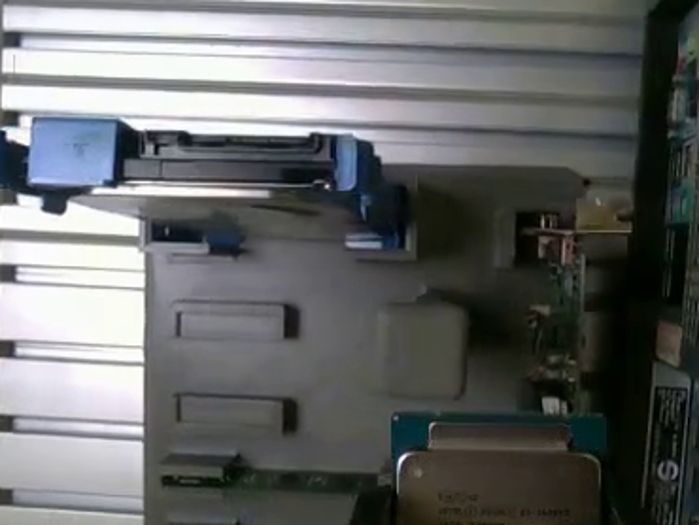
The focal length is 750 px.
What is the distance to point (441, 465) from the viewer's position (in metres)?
0.14

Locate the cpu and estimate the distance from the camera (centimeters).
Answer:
(499,524), 13.3 centimeters

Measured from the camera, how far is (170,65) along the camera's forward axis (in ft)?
1.29

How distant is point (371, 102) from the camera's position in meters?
0.38

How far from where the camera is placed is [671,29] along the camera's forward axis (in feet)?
1.09

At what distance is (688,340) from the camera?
0.28m

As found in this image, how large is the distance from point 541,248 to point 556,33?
12.0 centimetres

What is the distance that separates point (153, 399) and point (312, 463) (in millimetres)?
87

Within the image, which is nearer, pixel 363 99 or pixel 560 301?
pixel 560 301

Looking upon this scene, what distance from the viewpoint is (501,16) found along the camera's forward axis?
0.37 metres

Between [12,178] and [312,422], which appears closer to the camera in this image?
[12,178]

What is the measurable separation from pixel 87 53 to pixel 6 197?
0.286 ft

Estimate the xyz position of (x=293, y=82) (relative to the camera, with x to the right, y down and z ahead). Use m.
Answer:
(-0.027, -0.090, 0.384)

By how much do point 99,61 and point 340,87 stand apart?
0.412 ft

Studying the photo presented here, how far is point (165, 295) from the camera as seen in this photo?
387 mm

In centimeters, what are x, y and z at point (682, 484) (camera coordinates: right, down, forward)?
(15.7, 10.5, 33.1)

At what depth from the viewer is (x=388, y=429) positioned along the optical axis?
0.37 meters

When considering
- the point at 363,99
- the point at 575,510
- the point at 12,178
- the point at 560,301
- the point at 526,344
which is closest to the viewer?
the point at 575,510
